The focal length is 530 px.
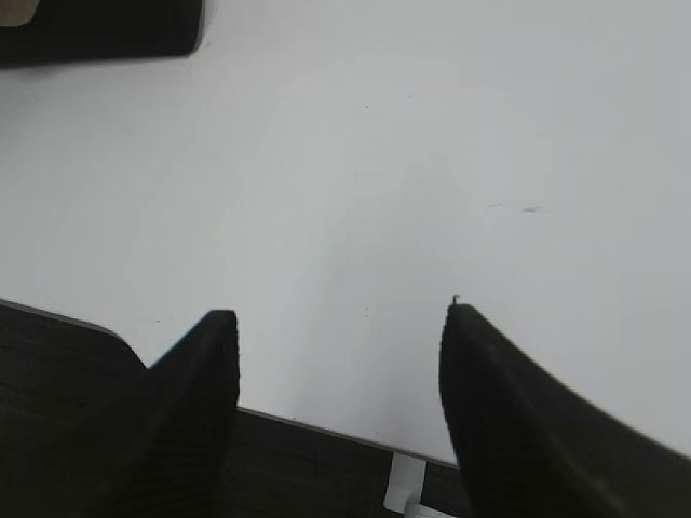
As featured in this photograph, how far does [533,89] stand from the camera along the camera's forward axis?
1.402 ft

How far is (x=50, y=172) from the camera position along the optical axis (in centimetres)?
35.7

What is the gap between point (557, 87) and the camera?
1.411 ft

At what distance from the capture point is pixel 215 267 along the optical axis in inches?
13.30

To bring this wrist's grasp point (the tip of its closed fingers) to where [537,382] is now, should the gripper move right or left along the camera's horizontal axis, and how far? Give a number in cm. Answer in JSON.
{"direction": "right", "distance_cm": 3.2}

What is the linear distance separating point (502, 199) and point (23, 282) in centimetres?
31.7

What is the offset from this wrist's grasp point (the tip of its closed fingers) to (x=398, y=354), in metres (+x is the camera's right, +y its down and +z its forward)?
(0.032, 0.045, 0.203)

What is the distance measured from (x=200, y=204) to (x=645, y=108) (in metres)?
0.355

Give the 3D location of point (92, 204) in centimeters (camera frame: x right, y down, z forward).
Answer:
(-16.7, -2.3, 34.9)

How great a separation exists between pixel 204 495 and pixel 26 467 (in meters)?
0.038

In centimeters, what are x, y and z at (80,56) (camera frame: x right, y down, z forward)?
(-19.5, -13.4, 39.0)

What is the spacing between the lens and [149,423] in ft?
0.242

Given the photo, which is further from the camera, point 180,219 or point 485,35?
point 485,35

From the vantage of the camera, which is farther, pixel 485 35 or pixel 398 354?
pixel 485 35

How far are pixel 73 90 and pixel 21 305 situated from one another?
164 millimetres

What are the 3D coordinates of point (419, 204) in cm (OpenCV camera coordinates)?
(5.0, -2.5, 37.2)

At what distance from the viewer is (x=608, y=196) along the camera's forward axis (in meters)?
0.389

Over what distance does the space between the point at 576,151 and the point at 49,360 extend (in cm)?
110.7

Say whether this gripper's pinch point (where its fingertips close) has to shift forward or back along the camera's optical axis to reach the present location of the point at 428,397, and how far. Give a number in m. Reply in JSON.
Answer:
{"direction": "forward", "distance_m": 0.194}

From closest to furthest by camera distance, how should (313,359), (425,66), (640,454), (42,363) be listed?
(640,454) < (313,359) < (425,66) < (42,363)

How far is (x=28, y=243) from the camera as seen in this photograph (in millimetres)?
334

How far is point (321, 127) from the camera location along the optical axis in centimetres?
39.2

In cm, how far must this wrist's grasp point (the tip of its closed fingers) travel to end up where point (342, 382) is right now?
20.2

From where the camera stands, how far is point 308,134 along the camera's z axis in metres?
0.389

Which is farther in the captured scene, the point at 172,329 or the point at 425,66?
the point at 425,66

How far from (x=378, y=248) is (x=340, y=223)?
0.101ft

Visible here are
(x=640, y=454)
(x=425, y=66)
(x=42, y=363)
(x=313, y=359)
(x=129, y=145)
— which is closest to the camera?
(x=640, y=454)
